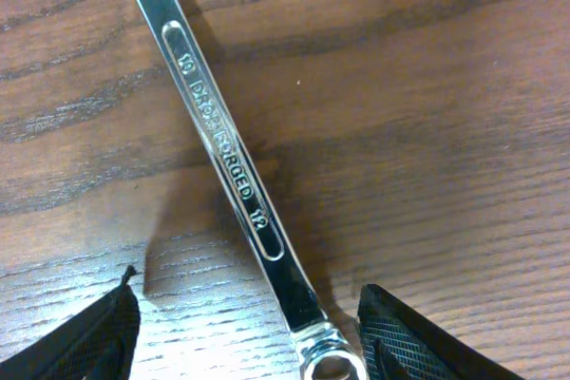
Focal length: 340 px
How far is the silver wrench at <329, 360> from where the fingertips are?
About 3.0 centimetres.
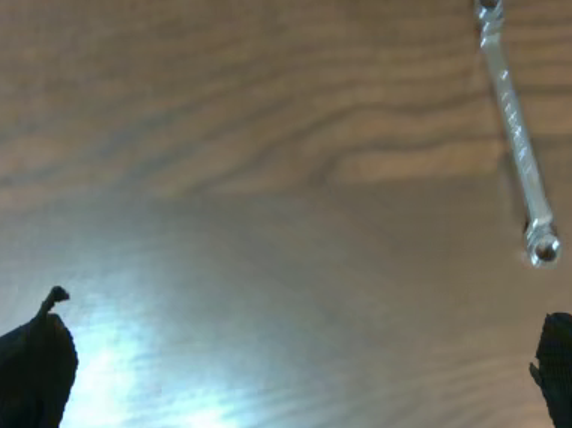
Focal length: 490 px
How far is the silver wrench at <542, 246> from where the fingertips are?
About 24.3 centimetres.
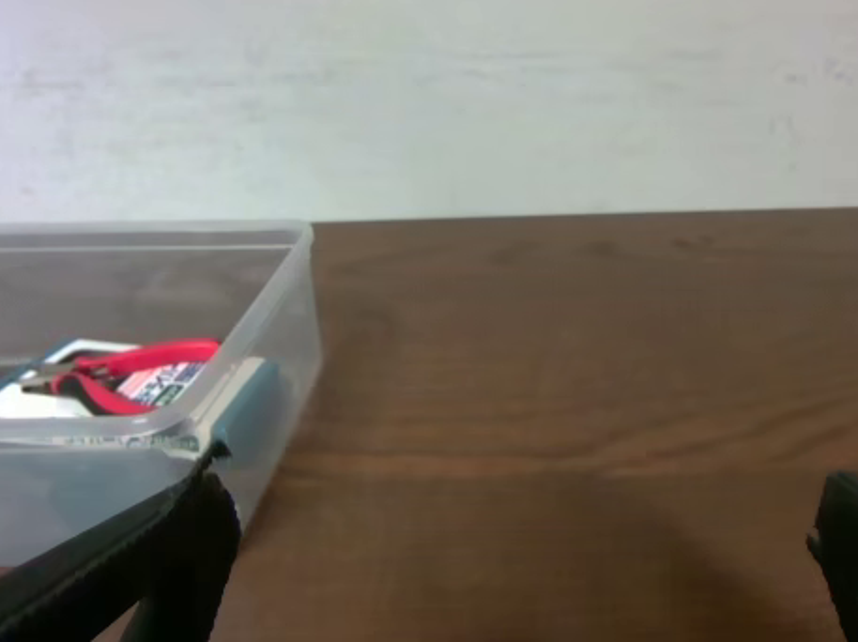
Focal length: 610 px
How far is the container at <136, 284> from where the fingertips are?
About 40.4 centimetres.
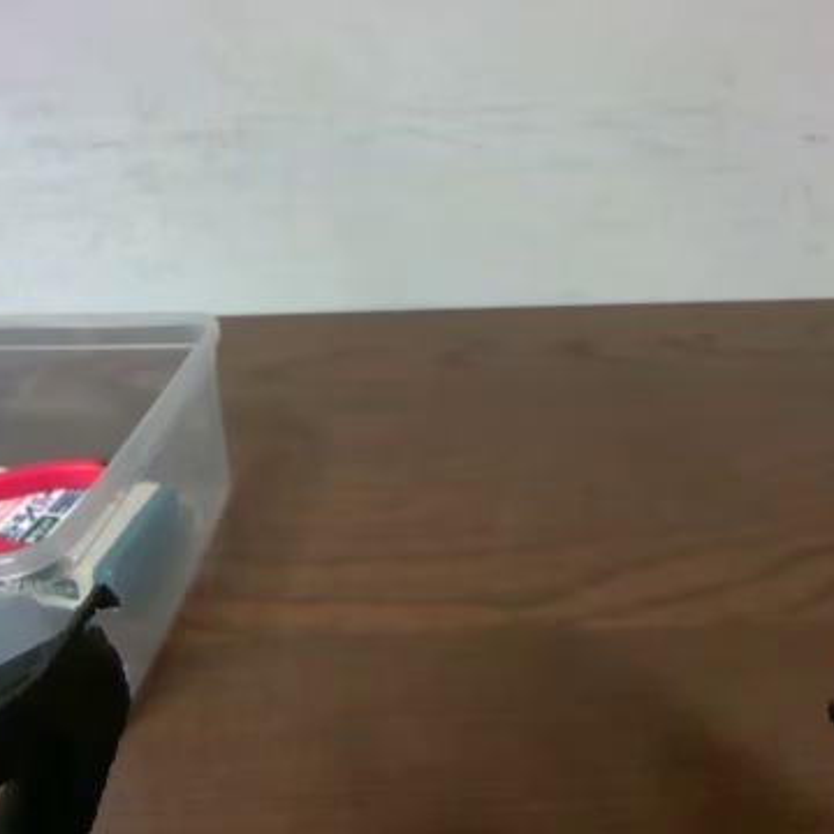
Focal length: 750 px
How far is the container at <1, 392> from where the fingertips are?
About 40.4 centimetres.
